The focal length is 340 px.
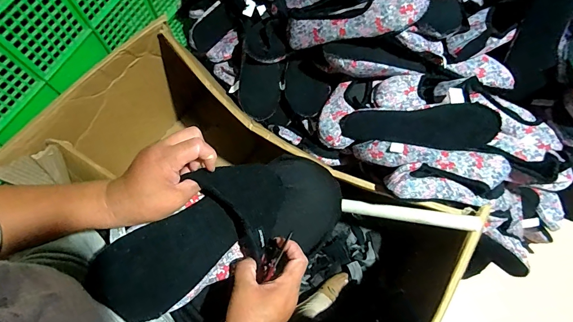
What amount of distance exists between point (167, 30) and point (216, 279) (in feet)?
1.722

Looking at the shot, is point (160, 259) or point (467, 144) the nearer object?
point (160, 259)

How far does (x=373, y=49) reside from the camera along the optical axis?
66.3 centimetres

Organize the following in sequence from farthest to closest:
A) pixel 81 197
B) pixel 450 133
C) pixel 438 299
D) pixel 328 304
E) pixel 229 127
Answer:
pixel 229 127 > pixel 328 304 > pixel 450 133 > pixel 438 299 > pixel 81 197

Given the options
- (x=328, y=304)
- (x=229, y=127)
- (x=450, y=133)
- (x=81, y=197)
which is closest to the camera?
(x=81, y=197)

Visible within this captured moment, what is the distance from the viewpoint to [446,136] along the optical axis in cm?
60.7

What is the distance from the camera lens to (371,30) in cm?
61.0

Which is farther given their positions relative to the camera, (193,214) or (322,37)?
(322,37)

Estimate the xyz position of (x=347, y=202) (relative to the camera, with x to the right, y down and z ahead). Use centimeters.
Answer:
(11.6, 8.0, 64.2)

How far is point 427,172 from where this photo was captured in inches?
22.65

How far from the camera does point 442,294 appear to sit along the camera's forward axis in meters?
0.529

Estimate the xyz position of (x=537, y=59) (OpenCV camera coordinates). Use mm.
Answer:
(480, -194, 654)

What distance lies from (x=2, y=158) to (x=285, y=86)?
0.551 meters

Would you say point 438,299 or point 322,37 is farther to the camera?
point 322,37

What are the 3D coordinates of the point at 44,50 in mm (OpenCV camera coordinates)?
(-444, -201, 617)

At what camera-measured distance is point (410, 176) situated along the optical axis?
0.575 metres

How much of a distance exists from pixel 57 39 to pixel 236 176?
49.7 cm

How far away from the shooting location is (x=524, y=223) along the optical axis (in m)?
0.708

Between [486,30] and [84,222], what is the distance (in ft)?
2.268

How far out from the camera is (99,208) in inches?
13.67

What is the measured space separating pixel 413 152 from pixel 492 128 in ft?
0.481

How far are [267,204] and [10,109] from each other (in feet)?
1.770

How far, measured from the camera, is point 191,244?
0.374 metres
